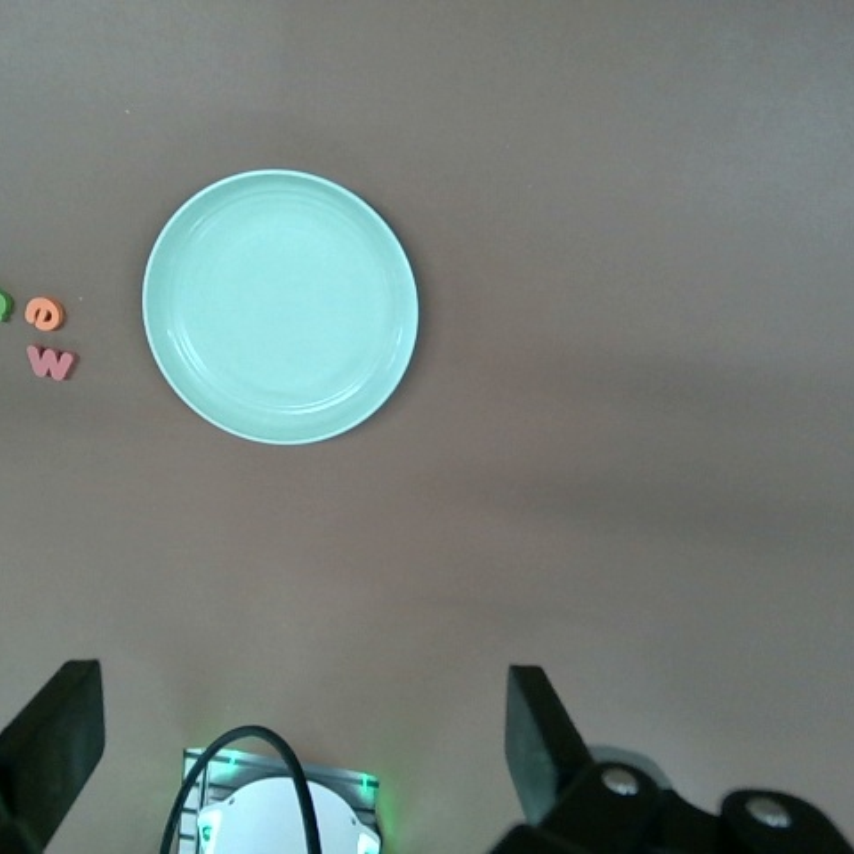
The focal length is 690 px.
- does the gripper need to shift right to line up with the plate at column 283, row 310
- No
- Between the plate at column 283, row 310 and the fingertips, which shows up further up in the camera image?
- The plate at column 283, row 310
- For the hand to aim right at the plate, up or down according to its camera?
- Up
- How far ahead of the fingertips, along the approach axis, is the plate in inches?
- About 14 in
